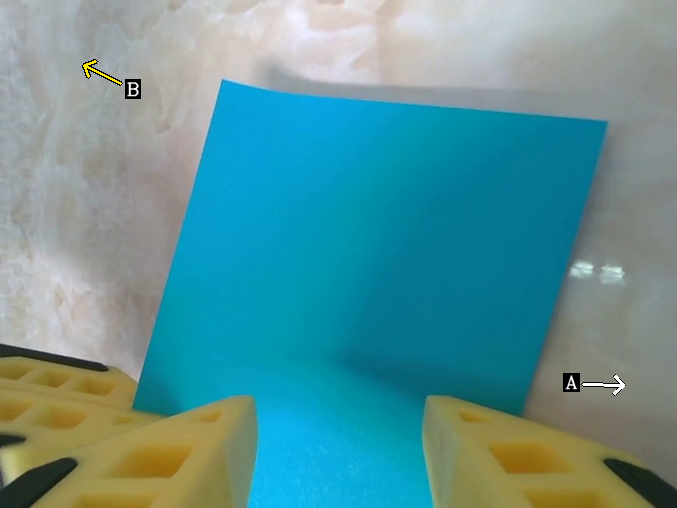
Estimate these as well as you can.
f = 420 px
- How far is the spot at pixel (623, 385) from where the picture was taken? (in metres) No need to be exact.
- 0.08 meters
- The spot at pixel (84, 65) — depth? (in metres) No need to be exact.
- 0.21 meters
